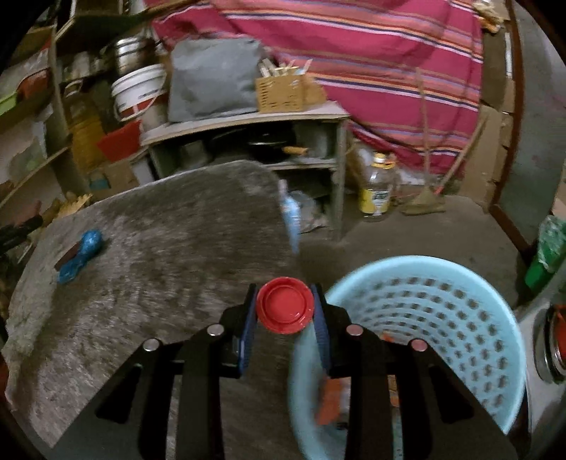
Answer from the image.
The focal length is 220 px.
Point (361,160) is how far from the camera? Around 1.03 meters.
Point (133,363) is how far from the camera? Around 0.05 meters.
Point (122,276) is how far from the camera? Around 0.24 meters.
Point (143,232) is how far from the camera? Around 0.30 meters.
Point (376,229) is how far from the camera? Around 0.99 meters.
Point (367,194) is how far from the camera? Around 0.97 meters.
